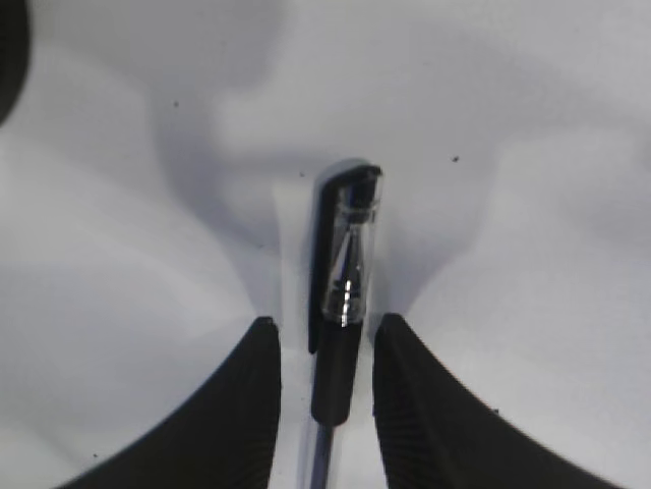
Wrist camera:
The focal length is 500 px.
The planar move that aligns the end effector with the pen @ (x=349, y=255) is 6 millimetres to the right and 21 millimetres up.
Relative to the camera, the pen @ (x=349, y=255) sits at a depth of 112 millimetres.
